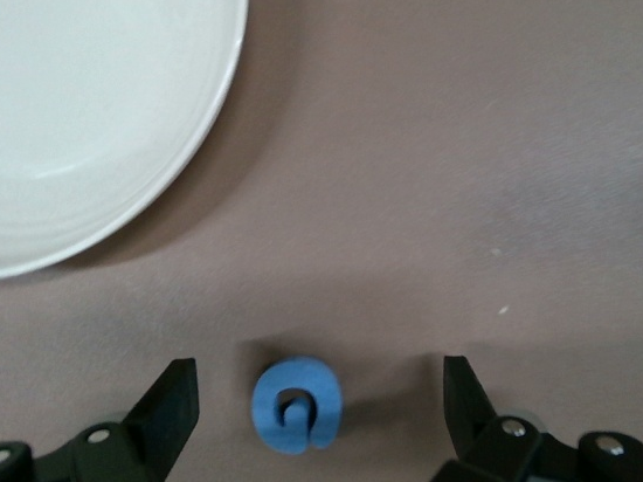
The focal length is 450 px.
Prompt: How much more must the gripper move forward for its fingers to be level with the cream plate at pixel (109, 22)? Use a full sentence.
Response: In the gripper's forward direction, the gap from the tips to the cream plate at pixel (109, 22) measures 3.6 cm.

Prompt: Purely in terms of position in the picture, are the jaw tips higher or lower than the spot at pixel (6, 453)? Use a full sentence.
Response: In the picture, the jaw tips appear higher than the spot at pixel (6, 453).

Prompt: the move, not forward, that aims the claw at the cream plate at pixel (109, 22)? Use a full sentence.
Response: Before approaching the cream plate at pixel (109, 22), the arm must first move 8.7 cm left and 13.0 cm up.

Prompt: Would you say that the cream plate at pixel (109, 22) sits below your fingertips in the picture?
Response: No.

